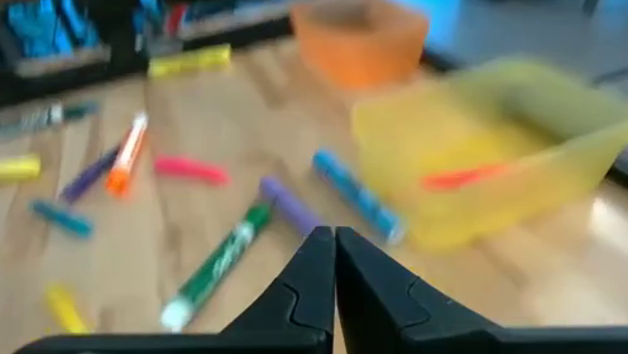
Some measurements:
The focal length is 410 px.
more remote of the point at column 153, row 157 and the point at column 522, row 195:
The point at column 153, row 157
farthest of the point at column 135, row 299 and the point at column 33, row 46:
The point at column 33, row 46
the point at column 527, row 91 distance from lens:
38.5 centimetres
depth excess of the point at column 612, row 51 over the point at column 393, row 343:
221.5 centimetres
